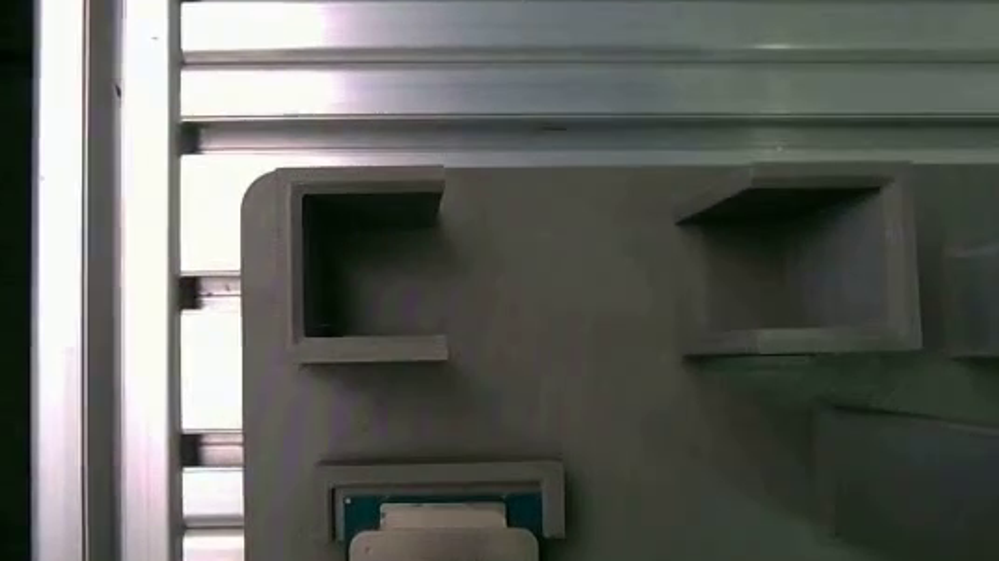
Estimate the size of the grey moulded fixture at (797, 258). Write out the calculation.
Actual size ≈ 4.9 cm
Edges: (690, 264), (916, 253)
Size in pixels = √((916 − 690)² + (264 − 253)²) = 226 px
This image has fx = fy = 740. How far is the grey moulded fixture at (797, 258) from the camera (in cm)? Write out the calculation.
Depth = focal length × actual size ÷ size in pixels = 740 × 4.9 ÷ 226 = 16.0 cm
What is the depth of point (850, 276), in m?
0.156
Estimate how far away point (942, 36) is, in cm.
19.4
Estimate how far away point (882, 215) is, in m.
0.146
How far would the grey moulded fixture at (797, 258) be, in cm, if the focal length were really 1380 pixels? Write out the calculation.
Depth = focal length × actual size ÷ size in pixels = 1380 × 4.9 ÷ 226 = 29.9 cm
